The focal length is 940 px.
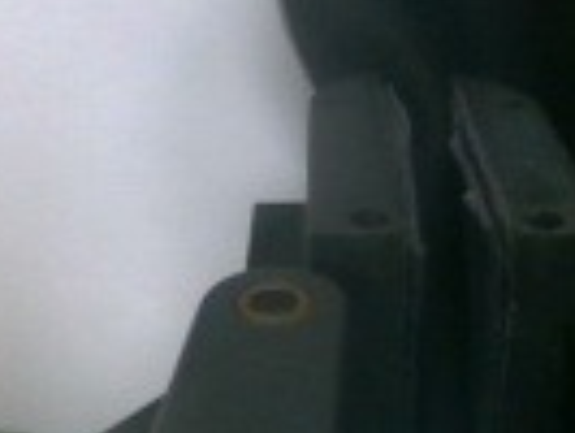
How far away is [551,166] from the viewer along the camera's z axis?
8.6 centimetres

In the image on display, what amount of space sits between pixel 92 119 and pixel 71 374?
1.31 inches

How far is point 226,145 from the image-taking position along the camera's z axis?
0.397 feet

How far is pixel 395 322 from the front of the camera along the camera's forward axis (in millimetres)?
79

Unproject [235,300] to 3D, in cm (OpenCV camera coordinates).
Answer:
(-0.4, 0.6, 7.3)

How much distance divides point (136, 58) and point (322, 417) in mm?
79

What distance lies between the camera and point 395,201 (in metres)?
0.08

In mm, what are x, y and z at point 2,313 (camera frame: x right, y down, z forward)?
(-33, 11, 114)

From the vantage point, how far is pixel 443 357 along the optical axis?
3.54 inches

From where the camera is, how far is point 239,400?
0.06 metres

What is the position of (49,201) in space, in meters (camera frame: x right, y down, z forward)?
(-0.030, -0.002, 0.120)

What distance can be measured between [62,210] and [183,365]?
0.191ft

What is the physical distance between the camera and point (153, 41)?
0.13 metres

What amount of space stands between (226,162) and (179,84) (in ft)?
0.04

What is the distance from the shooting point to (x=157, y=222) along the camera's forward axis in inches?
4.63

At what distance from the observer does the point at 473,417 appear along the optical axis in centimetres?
8.7

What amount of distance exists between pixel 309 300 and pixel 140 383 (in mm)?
44

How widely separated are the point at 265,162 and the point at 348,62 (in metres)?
0.02
